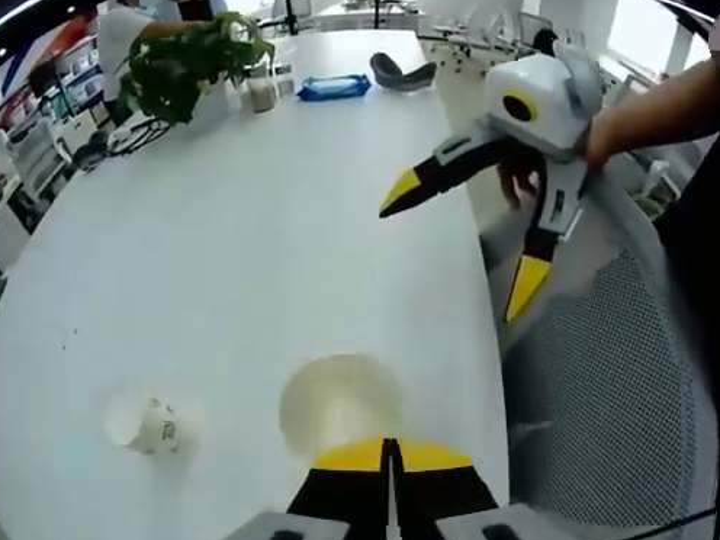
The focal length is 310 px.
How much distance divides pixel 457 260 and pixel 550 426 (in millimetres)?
218

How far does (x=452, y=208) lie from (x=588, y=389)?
0.965 ft

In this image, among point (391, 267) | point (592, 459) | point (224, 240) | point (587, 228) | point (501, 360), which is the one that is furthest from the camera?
point (224, 240)

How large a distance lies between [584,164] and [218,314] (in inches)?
15.39

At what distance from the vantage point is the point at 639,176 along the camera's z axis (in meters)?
1.125

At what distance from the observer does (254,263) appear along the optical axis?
37.1cm

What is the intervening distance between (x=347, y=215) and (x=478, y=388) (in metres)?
0.270

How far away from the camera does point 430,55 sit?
348.8 centimetres

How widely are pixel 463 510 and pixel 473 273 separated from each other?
1.039 ft

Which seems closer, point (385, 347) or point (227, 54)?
point (385, 347)

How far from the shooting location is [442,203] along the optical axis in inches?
16.50

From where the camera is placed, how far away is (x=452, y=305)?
0.321 meters

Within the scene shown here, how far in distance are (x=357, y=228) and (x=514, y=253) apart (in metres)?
0.200

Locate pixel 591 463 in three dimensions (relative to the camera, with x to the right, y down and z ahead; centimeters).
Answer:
(19.1, 16.0, 16.3)

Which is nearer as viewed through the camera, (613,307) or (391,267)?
(613,307)

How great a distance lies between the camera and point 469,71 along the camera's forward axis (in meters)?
3.075

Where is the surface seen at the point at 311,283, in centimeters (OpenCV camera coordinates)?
(-5.6, 1.5, 34.8)

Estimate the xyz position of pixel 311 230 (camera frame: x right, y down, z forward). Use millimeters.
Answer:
(-64, -53, 399)

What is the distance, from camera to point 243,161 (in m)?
0.519

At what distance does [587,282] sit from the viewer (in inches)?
10.07

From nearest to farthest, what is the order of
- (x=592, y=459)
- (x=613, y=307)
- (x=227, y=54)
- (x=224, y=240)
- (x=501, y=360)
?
(x=592, y=459)
(x=613, y=307)
(x=501, y=360)
(x=224, y=240)
(x=227, y=54)

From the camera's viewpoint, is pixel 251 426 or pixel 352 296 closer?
pixel 251 426

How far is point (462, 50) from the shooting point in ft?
10.091
